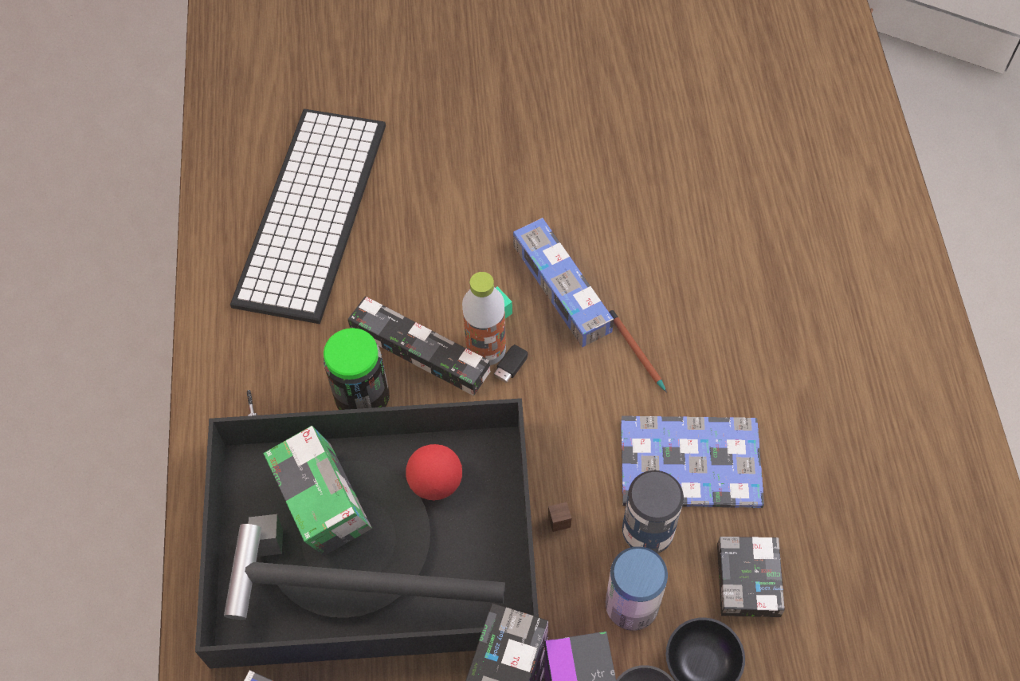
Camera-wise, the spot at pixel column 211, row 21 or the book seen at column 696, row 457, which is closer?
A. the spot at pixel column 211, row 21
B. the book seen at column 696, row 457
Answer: B. the book seen at column 696, row 457
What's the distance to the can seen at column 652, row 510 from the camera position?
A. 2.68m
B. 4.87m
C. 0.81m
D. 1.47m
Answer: D. 1.47m
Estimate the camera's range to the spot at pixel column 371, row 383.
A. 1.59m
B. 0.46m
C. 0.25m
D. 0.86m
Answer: A. 1.59m
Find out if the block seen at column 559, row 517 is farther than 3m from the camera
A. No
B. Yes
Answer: A. No
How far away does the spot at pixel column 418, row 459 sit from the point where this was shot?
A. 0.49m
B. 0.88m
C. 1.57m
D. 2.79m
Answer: C. 1.57m
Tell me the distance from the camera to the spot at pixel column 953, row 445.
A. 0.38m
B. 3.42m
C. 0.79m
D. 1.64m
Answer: D. 1.64m
